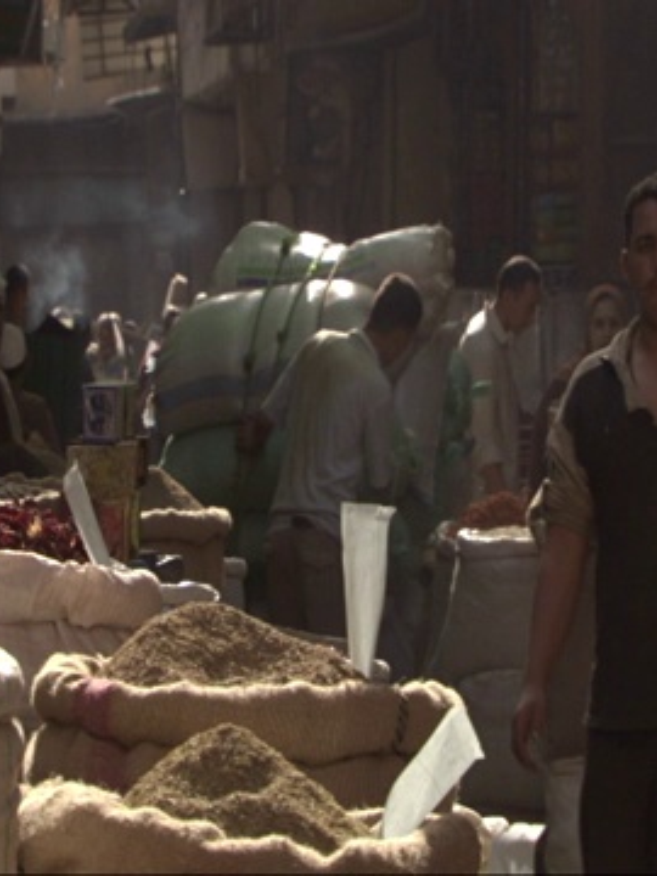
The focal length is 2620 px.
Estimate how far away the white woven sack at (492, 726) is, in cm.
655.5
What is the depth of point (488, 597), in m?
6.59
